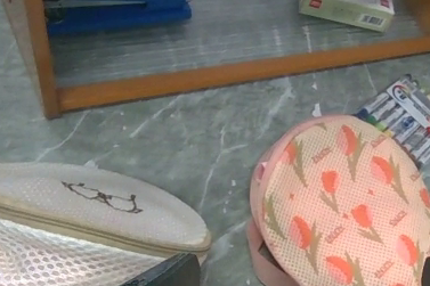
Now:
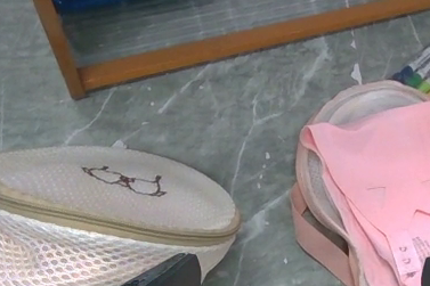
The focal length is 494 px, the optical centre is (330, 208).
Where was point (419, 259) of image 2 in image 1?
[367, 282]
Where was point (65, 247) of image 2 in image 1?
[52, 254]
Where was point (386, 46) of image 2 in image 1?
[344, 89]
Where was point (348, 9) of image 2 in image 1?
[310, 54]
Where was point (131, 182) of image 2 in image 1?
[109, 199]
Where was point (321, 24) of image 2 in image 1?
[285, 65]
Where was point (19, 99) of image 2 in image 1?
out of view
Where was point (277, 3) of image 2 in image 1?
[246, 44]
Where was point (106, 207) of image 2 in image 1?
[90, 219]
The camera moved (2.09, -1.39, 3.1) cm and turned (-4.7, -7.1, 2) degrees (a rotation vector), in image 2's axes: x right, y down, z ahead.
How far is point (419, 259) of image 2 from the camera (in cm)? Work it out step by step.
Match in image 1: (367, 282)
Lens distortion: small
Corrected for the turn = (367, 282) rotated by (4.7, 7.1, -2) degrees = (431, 239)
Shift in y = 239 − 259 = -20 px
Pixels from centre = 239 − 208 = 31 px
Depth = (focal length × move down − pixels from centre × move ahead) ÷ shift = (494 × (-1.39) − 31 × 3.1) ÷ (-20) = (-686.66 − 96.1) ÷ (-20) = -782.76 ÷ (-20) = 39.1 cm
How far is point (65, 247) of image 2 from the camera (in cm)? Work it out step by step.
Match in image 1: (52, 254)
Lens distortion: small
Corrected for the turn = (52, 254) rotated by (4.7, 7.1, -2) degrees = (130, 220)
Shift in x = 130 − 65 = 65 px
Pixels from centre = 130 − 330 = -200 px
Depth = (focal length × move right − pixels from centre × move ahead) ÷ shift = (494 × 2.09 − (-200) × 3.1) ÷ 65 = (1032.46 − (-620)) ÷ 65 = 1652.46 ÷ 65 = 25.4 cm
